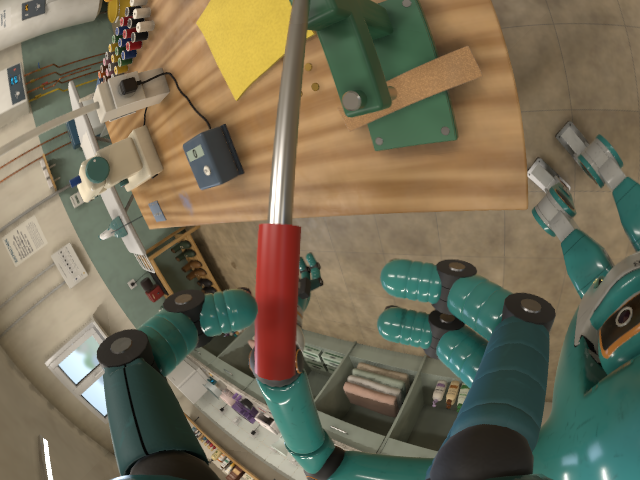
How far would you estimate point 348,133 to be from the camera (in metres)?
0.404

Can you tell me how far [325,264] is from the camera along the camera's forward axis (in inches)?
72.54

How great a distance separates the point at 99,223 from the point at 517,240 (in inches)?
126.43

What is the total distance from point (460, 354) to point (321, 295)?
2.007 meters

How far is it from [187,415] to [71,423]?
1.363m

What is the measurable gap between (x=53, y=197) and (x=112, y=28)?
1.986 m

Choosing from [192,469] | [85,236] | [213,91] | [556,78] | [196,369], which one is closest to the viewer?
[192,469]

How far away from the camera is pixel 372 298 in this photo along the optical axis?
1.765 m

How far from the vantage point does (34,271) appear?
1.518m

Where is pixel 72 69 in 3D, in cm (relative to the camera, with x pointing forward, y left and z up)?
(158.7, 249.9, 172.1)

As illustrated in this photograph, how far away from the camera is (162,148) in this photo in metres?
0.739

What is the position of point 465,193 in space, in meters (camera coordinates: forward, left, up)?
(0.351, -0.206, 0.066)

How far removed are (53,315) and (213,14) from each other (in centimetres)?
283.8

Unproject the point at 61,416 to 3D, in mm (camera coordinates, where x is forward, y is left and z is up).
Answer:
(1447, 2560, -1748)

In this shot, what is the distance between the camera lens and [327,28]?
195 mm

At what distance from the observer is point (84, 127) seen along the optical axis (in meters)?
0.969

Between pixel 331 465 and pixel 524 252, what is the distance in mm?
1190

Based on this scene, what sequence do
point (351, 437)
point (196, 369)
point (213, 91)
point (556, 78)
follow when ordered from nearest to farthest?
point (213, 91) < point (556, 78) < point (351, 437) < point (196, 369)

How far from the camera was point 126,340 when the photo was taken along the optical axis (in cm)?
7.0

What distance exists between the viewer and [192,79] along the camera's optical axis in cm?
51.7

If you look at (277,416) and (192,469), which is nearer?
(192,469)

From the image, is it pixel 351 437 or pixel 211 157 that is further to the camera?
pixel 351 437

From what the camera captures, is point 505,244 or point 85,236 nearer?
point 505,244
